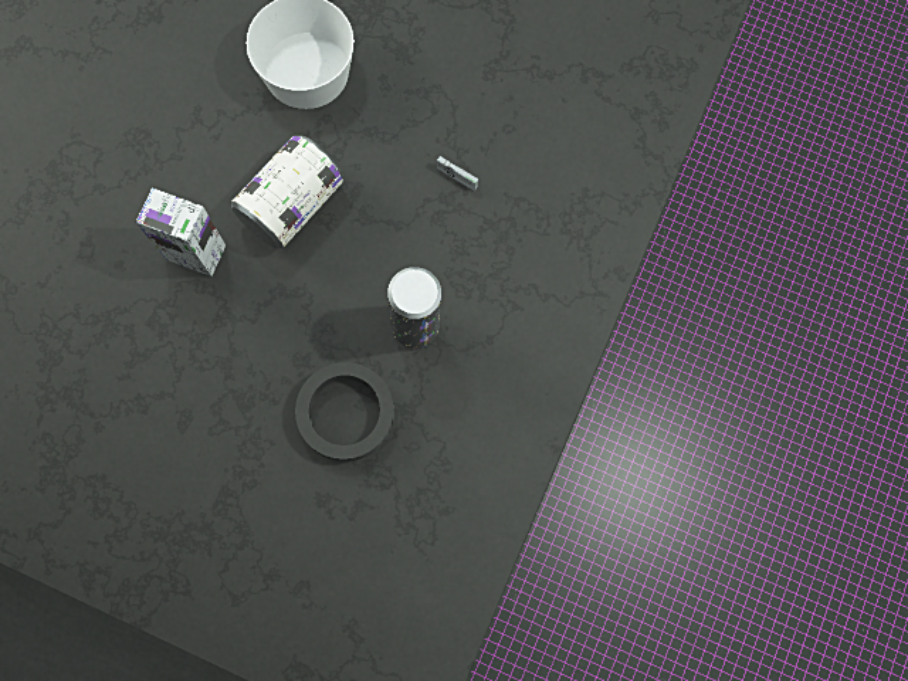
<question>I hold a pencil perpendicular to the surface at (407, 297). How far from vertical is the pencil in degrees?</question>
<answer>0</answer>
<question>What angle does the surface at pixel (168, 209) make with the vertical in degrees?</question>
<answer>90</answer>
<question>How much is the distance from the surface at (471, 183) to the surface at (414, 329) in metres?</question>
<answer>0.214</answer>
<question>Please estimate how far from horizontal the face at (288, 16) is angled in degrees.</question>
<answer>81</answer>
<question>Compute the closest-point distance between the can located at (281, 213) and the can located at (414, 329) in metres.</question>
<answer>0.138</answer>
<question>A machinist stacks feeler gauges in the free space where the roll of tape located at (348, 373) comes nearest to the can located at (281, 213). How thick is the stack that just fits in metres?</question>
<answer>0.142</answer>
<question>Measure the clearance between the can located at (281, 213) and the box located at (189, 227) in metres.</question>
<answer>0.030</answer>
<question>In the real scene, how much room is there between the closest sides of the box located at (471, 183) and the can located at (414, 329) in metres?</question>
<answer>0.150</answer>
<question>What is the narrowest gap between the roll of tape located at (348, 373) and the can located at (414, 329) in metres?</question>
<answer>0.046</answer>
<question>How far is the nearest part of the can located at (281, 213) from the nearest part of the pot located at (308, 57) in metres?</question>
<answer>0.050</answer>
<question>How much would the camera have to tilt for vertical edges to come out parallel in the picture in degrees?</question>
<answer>76</answer>
